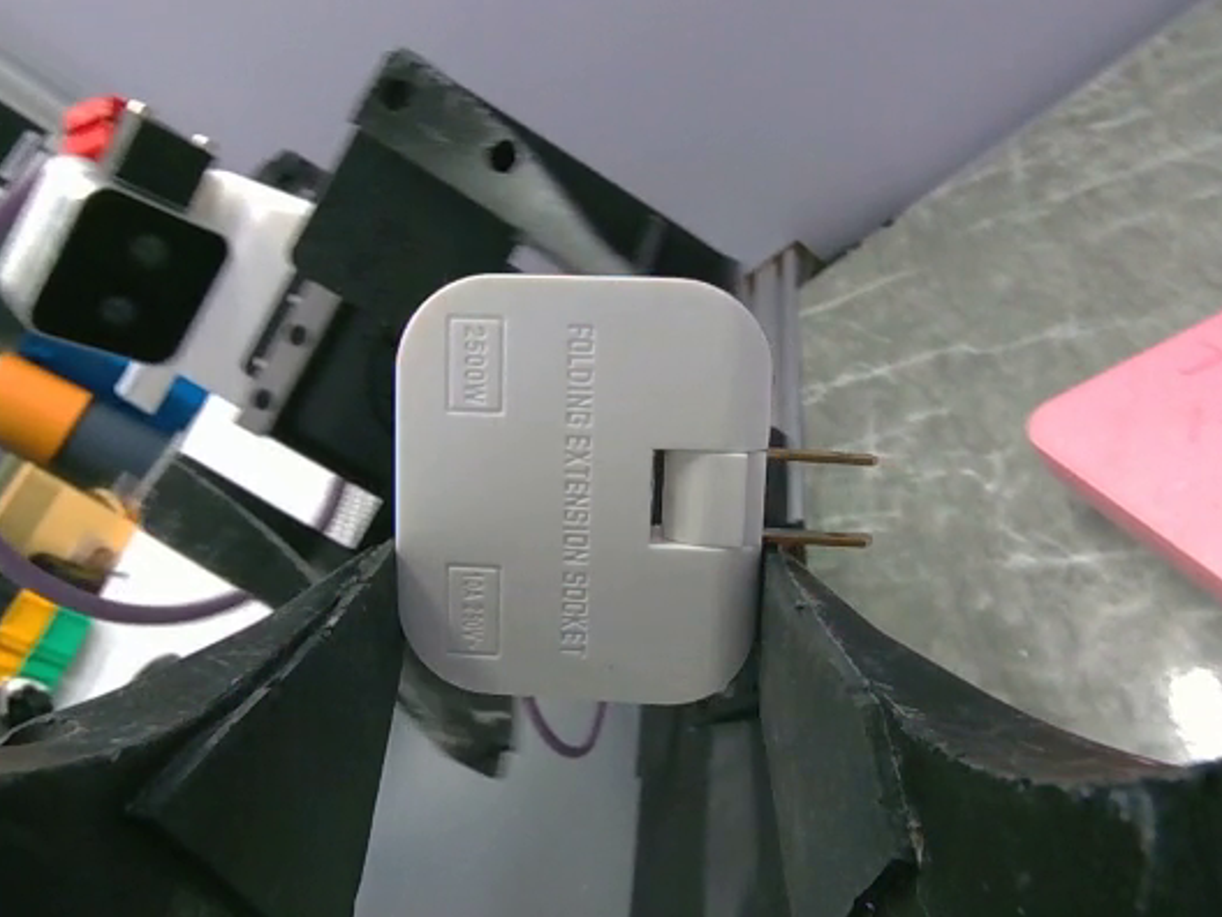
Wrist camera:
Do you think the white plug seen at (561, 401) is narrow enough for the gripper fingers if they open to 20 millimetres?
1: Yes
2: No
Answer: 2
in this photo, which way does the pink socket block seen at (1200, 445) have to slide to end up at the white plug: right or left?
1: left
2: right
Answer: 1
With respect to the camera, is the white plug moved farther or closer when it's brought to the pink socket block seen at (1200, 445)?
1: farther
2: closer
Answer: 1
